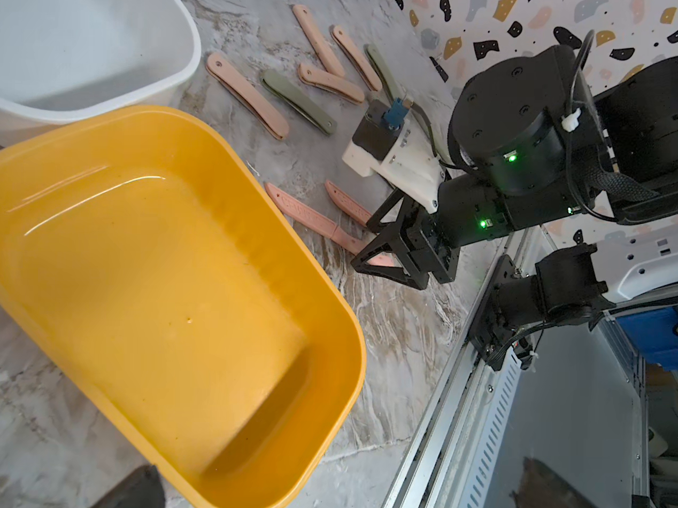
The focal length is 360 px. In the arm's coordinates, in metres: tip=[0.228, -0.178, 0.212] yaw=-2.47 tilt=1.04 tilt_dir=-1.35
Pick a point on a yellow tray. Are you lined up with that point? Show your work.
Yellow tray: at (123, 235)
Spot straight below the gripper: (165, 461)
Error right in the picture ≈ -0.056 m
Error up in the picture ≈ 0.139 m
Picture right, in the arm's axes = (cos(yaw), sin(yaw)) = (cos(-2.47), sin(-2.47)) = (-0.783, -0.622)
Picture up, in the arm's axes = (-sin(yaw), cos(yaw)) = (0.622, -0.783)
Move = error right · picture right + error up · picture up = -0.056 · (-0.783, -0.622) + 0.139 · (0.622, -0.783) = (0.130, -0.074) m
Target = tip + move = (0.228, -0.178) + (0.130, -0.074) = (0.358, -0.252) m
Length of the move = √(0.130² + (-0.074)²) = 0.150 m
Lined up (within 0.02 m)? 0.150 ≥ 0.02, so no
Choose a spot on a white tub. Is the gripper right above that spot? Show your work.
White tub: at (48, 35)
Spot straight below the gripper: (165, 461)
Error right in the picture ≈ -0.133 m
Error up in the picture ≈ 0.272 m
Picture right, in the arm's axes = (cos(yaw), sin(yaw)) = (cos(-2.47), sin(-2.47)) = (-0.783, -0.622)
Picture up, in the arm's axes = (-sin(yaw), cos(yaw)) = (0.622, -0.783)
Move = error right · picture right + error up · picture up = -0.133 · (-0.783, -0.622) + 0.272 · (0.622, -0.783) = (0.273, -0.130) m
Target = tip + move = (0.228, -0.178) + (0.273, -0.130) = (0.501, -0.308) m
Length of the move = √(0.273² + (-0.130)²) = 0.302 m
Lined up (within 0.02 m)? 0.302 ≥ 0.02, so no
